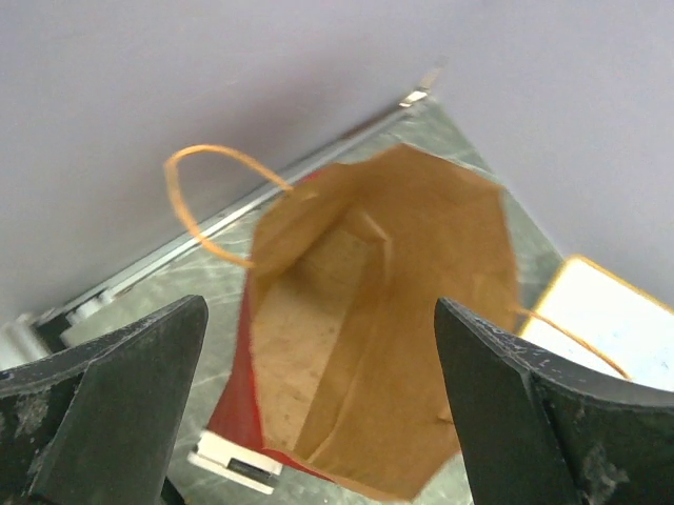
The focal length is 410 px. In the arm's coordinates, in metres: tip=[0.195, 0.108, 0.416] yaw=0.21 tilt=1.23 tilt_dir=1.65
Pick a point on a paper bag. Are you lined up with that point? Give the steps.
Paper bag: pixel (398, 230)
Going straight down, the gripper lands at: (227, 371)
Error right in the image ≈ 0.197 m
Error up in the image ≈ 0.182 m
Image right, in the arm's axes = (cos(yaw), sin(yaw)) = (cos(0.21), sin(0.21)) = (0.978, 0.208)
Image up, in the arm's axes = (-sin(yaw), cos(yaw)) = (-0.208, 0.978)
Move = error right × image right + error up × image up = 0.197 × (0.978, 0.208) + 0.182 × (-0.208, 0.978) = (0.155, 0.219) m
New position = tip + move = (0.195, 0.108) + (0.155, 0.219) = (0.350, 0.327) m
Distance to move = √(0.155² + 0.219²) = 0.268 m
Lined up (within 0.02 m)? 0.268 ≥ 0.02, so no
